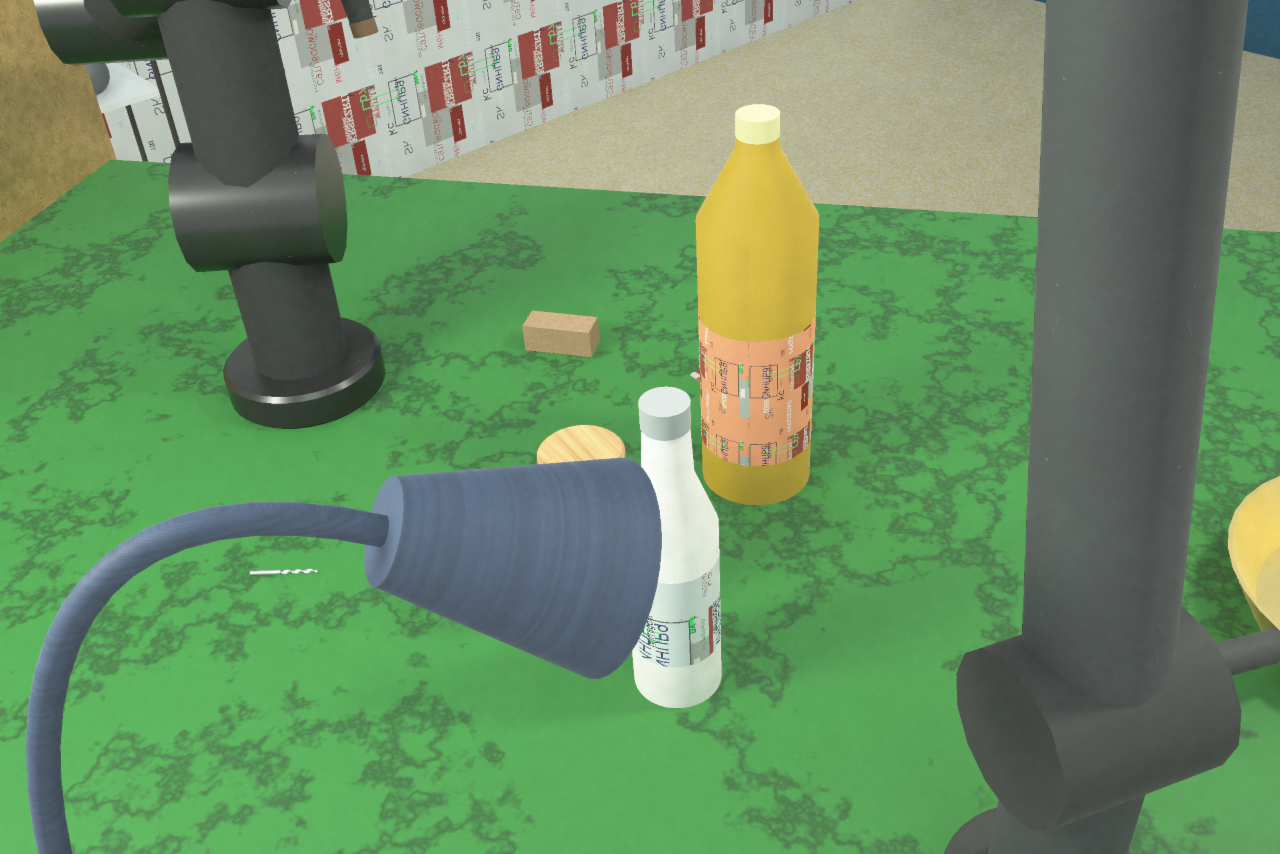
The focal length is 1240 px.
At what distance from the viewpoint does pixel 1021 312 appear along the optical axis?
3.929ft

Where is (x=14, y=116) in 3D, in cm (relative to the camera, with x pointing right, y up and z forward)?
(-72.2, 35.9, 143.2)

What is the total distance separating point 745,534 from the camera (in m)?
0.963

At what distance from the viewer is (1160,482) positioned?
490mm

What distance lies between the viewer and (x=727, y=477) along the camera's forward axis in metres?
0.984

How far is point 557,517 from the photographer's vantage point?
1.450 ft

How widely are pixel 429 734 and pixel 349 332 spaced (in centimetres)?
47.1

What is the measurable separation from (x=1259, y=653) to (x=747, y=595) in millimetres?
338

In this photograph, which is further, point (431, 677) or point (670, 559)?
point (431, 677)

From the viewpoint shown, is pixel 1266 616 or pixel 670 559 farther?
pixel 1266 616

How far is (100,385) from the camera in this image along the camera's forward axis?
117.9 cm

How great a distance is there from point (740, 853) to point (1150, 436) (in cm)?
38.5

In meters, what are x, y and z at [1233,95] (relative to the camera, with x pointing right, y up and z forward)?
(0.208, 0.116, 0.434)

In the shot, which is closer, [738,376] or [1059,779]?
[1059,779]

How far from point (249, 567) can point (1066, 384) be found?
2.237 ft

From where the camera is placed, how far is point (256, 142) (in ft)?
3.209

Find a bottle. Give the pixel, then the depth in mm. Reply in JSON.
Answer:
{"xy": [757, 318], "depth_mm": 886}

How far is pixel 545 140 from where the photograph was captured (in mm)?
3542
